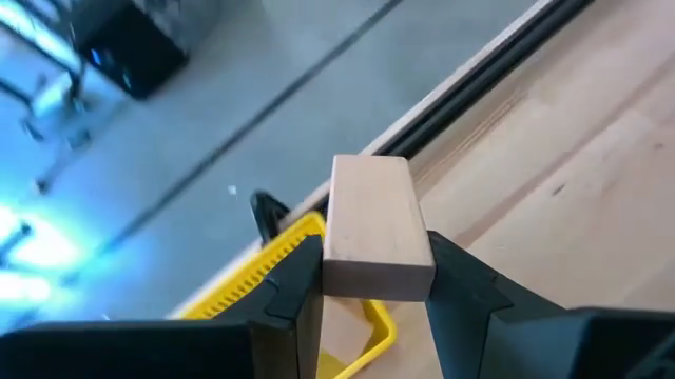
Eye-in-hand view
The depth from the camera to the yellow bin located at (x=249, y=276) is 0.27 m.
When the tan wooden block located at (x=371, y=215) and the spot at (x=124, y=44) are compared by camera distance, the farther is the spot at (x=124, y=44).
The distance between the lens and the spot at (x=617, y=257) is 0.22 m.
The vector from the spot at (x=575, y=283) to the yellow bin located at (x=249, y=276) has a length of 0.23 m.
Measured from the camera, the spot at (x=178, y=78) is 2.36 m away.
